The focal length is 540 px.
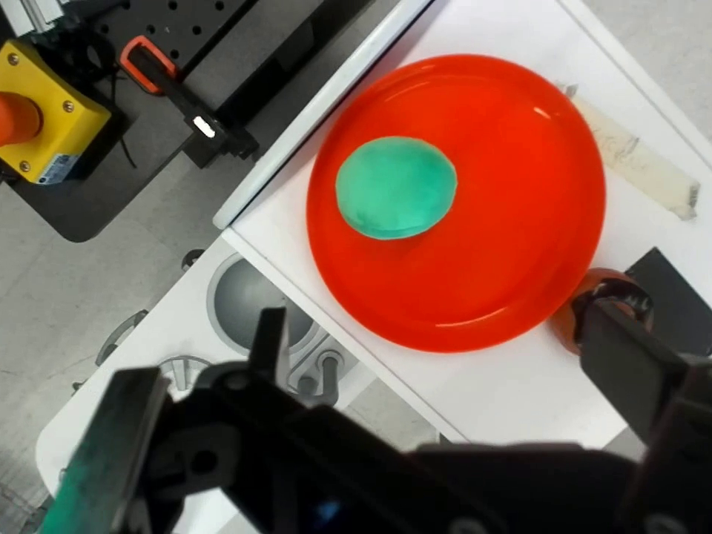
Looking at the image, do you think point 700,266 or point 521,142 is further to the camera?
point 700,266

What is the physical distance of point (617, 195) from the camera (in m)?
0.355

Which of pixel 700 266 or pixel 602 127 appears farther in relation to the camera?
pixel 700 266

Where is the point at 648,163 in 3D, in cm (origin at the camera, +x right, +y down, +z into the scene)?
(18.5, -6.6, 35.1)

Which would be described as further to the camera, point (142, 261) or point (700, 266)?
point (142, 261)

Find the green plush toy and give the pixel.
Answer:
(397, 188)

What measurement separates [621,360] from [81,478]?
0.127 m

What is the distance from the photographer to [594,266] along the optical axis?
0.367 m

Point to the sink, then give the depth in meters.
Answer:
(241, 294), 0.772 meters

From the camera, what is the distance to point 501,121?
0.337m

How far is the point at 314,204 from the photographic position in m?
0.337

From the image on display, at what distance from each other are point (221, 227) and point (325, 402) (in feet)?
1.135

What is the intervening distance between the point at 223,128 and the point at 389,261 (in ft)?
0.549

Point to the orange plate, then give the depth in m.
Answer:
(504, 231), 0.355 m

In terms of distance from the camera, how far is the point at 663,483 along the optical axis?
7.8 centimetres

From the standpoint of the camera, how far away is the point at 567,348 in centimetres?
36.1

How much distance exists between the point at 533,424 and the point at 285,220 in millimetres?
226

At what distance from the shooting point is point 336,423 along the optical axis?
9.4 centimetres

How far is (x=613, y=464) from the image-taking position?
0.308 feet

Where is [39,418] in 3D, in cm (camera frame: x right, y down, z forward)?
(-74.7, 35.9, 126.3)
